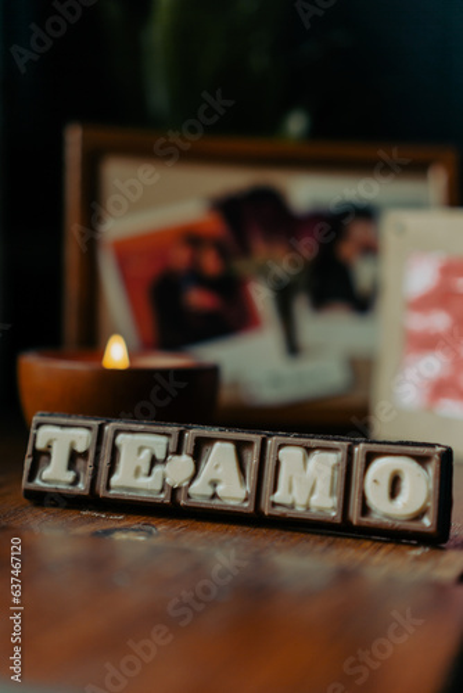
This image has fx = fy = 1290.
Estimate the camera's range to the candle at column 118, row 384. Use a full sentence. The candle at column 118, row 384 lies at roughly 51.3 cm from the camera.
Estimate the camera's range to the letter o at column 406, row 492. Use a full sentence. The letter o at column 406, row 492 lies at roughly 43.0 cm from the camera.
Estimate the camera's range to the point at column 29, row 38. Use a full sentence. The point at column 29, row 38 lies at roughly 75.5 cm from the camera.
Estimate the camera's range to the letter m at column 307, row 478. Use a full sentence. The letter m at column 307, row 478 lies at roughly 44.0 cm from the camera.
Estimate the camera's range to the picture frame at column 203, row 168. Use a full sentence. The picture frame at column 203, row 168 lies at roughly 67.4 cm from the camera.
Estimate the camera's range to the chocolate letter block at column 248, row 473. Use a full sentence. The chocolate letter block at column 248, row 473 lies at roughly 44.7 cm from the camera.
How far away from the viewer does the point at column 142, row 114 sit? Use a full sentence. Seen from the camera, the point at column 142, row 114 lies at a depth of 74.2 cm.
